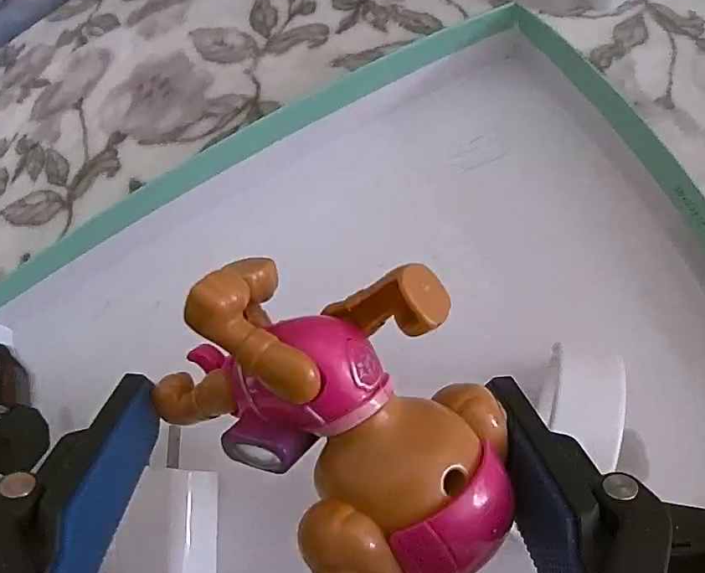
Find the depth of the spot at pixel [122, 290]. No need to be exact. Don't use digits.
eight inches

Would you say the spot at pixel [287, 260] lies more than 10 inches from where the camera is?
no

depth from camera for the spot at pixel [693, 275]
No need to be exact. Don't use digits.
six inches

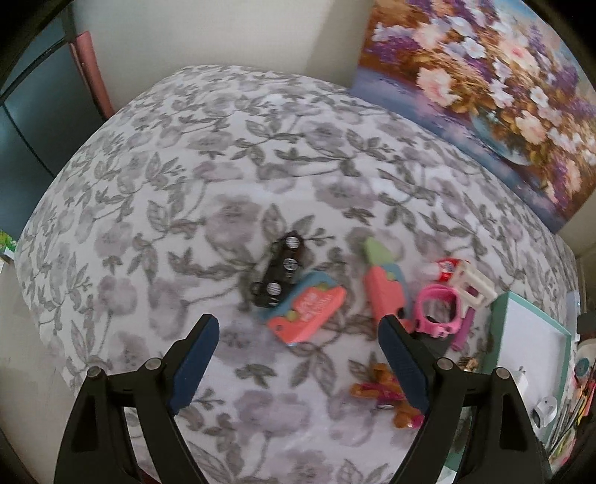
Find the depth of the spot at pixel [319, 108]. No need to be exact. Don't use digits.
thirteen inches

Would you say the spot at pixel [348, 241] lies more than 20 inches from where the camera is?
no

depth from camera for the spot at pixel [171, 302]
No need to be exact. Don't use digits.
eight inches

